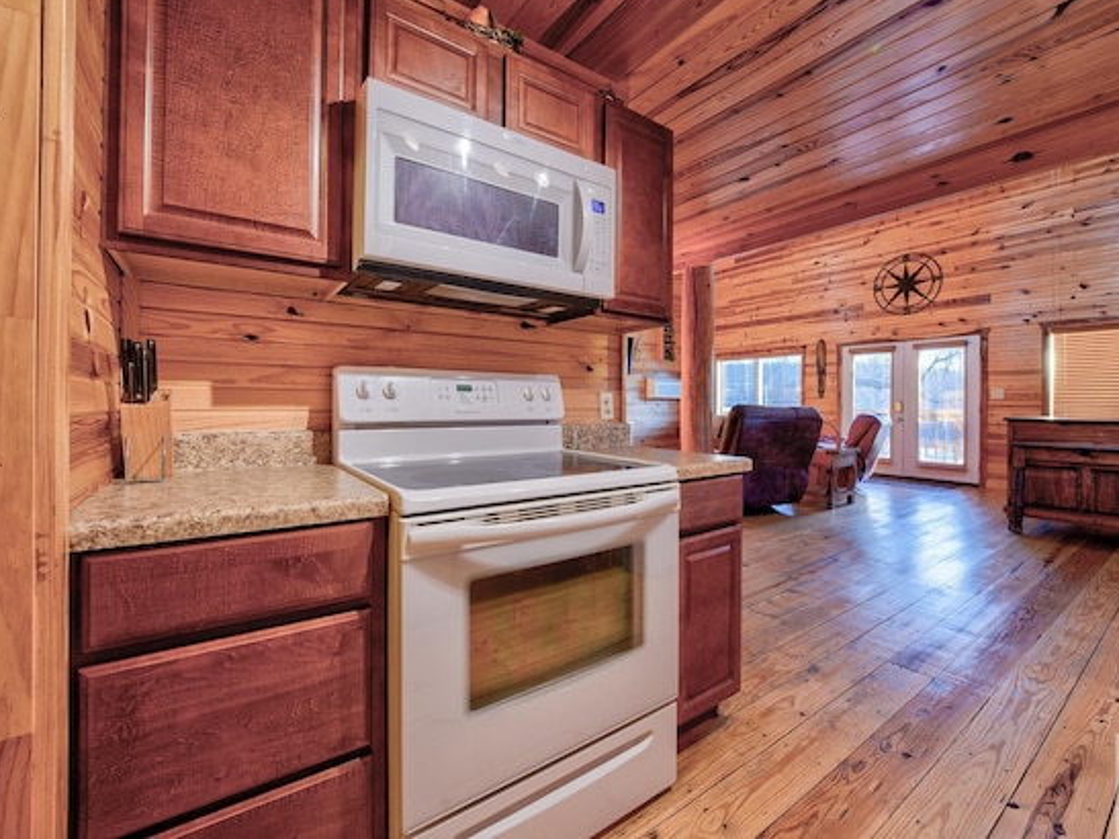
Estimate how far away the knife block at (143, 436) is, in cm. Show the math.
Edge pixels: (158, 391), (162, 480)
Actual size ≈ 20.2 cm
Size in the image = √((162 - 158)² + (480 - 391)²) = 89 px
Focal length ≈ 520 px
Distance = focal length · actual size / size in the image = 520 · 20.2 / 89 = 118.0 cm
